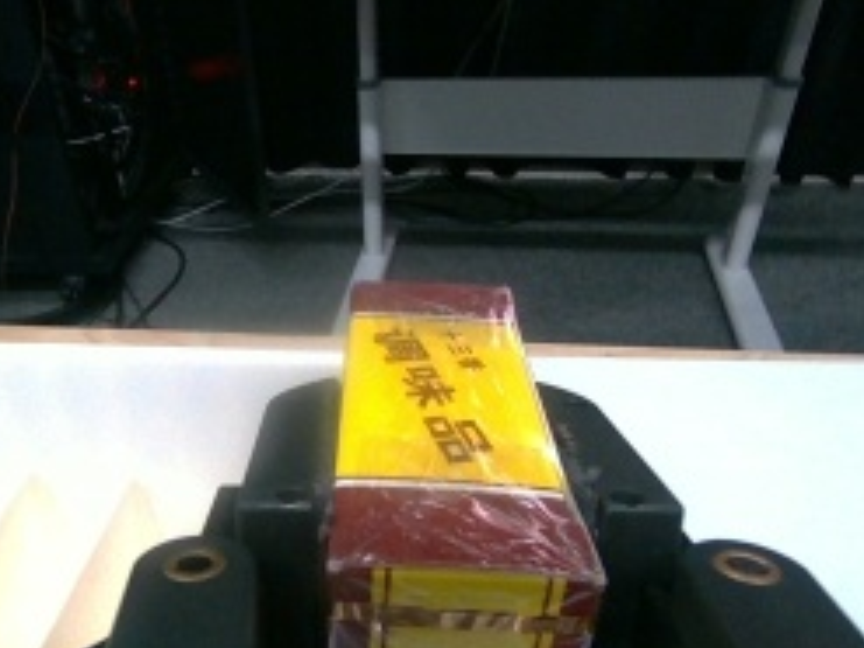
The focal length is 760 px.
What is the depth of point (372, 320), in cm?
9.0
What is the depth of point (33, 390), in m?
0.176
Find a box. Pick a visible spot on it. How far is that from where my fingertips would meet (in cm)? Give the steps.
Where the fingertips would meet: pixel (408, 457), depth ≈ 11.2 cm
Box: pixel (466, 572), depth ≈ 6.3 cm
Forward = object depth - fingertip depth = 6.3 - 11.2 = -4.9 cm
Right of the fingertips ≈ 0.1 cm
Down from the fingertips ≈ 0.7 cm
Straight-line distance = sqrt(forward^2 + right^2 + down^2) = sqrt((-4.9)^2 + 0.1^2 + 0.7^2) = 5.0 cm
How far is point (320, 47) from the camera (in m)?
1.769
